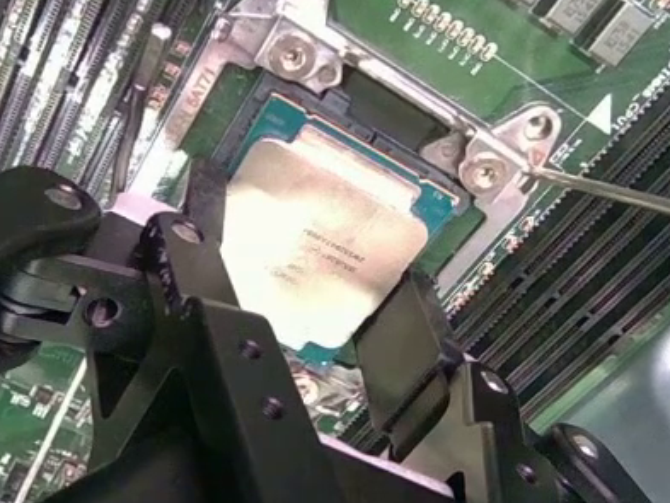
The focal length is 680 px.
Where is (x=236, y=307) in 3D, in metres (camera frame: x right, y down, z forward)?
(-0.014, 0.008, 0.093)

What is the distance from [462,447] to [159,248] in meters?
0.056

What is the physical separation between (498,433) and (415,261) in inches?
2.46

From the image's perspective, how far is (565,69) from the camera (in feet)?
0.457

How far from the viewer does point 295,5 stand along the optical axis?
0.128 m

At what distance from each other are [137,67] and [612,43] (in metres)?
0.090

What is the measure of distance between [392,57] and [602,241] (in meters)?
0.064

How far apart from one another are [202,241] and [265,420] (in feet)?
0.148

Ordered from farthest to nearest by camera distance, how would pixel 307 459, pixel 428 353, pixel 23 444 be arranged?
pixel 23 444 → pixel 428 353 → pixel 307 459

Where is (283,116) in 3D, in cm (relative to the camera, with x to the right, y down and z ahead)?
(-1.0, -2.7, 13.4)

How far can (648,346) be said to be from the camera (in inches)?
6.95

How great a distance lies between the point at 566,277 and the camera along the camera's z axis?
6.42 inches

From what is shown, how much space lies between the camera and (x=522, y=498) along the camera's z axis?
90 mm

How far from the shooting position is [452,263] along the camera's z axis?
160 mm

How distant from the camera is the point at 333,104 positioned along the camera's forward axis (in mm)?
138

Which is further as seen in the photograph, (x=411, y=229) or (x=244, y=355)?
(x=411, y=229)

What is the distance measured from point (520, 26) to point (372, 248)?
5.2 centimetres

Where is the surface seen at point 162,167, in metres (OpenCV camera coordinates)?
(-0.037, -0.018, 0.143)

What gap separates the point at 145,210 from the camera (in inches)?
4.85

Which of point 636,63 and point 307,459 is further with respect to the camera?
point 636,63

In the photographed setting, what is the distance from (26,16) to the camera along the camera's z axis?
0.411 ft

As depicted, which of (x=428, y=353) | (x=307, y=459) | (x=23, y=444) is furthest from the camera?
(x=23, y=444)
